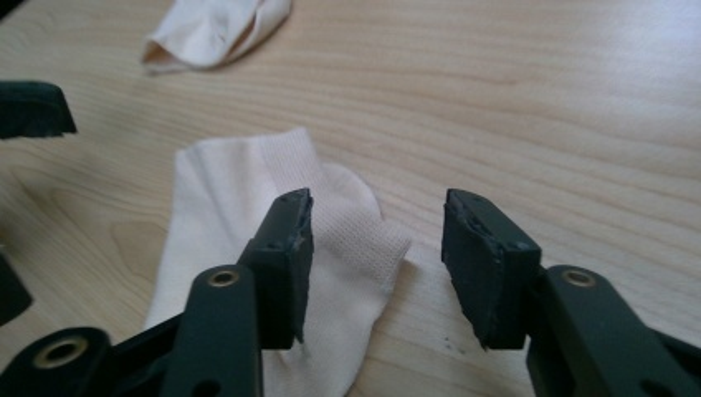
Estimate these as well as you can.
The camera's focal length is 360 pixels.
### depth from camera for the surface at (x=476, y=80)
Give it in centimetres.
15.6 centimetres.

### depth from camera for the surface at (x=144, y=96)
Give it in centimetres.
21.9 centimetres.

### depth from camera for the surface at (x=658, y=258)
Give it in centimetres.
10.5 centimetres.

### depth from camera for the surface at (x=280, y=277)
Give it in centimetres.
7.1 centimetres.

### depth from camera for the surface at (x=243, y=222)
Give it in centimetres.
10.7 centimetres.

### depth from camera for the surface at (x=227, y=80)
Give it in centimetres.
20.4 centimetres.

